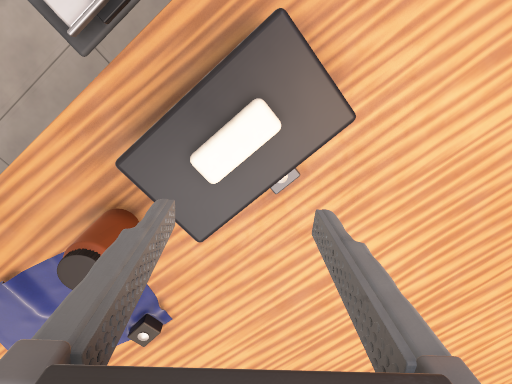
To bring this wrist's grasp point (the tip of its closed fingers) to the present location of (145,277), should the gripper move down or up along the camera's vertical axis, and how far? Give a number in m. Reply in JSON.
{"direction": "down", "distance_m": 0.019}

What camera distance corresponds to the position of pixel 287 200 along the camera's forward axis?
474 mm

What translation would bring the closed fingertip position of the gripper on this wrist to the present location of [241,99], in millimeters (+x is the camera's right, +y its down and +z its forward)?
(-10, -118, 151)

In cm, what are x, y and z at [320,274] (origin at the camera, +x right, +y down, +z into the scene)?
(12.0, 15.4, 53.1)

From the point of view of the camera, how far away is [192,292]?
52.7 cm

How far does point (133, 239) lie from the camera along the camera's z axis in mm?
117

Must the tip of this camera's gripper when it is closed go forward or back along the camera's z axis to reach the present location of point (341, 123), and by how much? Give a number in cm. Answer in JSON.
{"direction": "forward", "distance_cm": 16.7}

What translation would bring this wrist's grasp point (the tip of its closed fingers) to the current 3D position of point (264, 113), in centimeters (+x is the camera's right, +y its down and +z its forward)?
(1.5, -10.0, 14.1)

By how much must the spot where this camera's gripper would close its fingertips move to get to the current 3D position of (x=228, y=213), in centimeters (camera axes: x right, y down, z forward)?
(-2.9, 1.3, 19.9)

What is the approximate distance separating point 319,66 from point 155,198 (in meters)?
0.246

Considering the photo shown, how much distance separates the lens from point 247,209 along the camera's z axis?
0.475m

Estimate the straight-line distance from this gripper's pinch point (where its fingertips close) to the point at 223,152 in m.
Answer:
0.167

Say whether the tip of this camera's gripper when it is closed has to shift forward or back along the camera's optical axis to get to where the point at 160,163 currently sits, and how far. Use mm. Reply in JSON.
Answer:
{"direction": "forward", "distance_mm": 170}

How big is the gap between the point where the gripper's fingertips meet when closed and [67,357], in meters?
0.110

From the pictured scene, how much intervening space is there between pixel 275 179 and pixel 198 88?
0.452 ft

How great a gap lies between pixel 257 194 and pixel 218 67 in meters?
0.153

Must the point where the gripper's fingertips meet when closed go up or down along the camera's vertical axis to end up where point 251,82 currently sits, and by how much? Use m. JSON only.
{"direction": "up", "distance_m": 0.135}

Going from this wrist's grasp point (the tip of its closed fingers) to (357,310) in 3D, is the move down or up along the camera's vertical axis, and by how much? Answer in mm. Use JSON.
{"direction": "down", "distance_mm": 28}

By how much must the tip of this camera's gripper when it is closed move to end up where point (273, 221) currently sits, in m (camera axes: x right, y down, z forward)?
(0.036, 0.035, 0.318)

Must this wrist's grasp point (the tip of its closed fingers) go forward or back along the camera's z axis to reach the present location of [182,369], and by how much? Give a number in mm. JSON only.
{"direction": "back", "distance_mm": 112}
